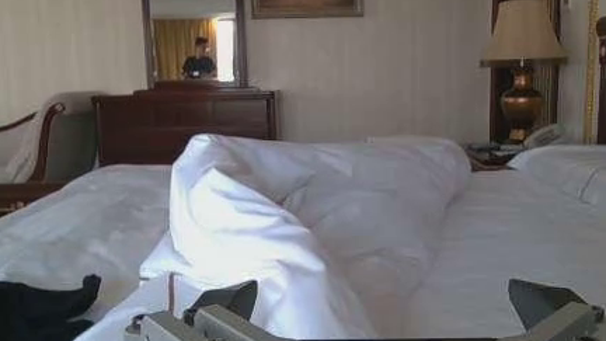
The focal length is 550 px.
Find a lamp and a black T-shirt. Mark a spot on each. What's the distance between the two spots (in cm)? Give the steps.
Lamp: at (525, 37), depth ≈ 266.9 cm
Black T-shirt: at (198, 66), depth ≈ 393.3 cm
Difference in the image plane ≈ 194.0 cm
Depth difference = 393.3 - 266.9 = 126.4 cm
Distance = √(difference in the image plane² + depth difference²) = √(194.0² + 126.4²) = 231.5 cm
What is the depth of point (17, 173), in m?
3.343
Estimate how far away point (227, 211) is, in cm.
55.8
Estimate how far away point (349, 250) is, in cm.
84.8
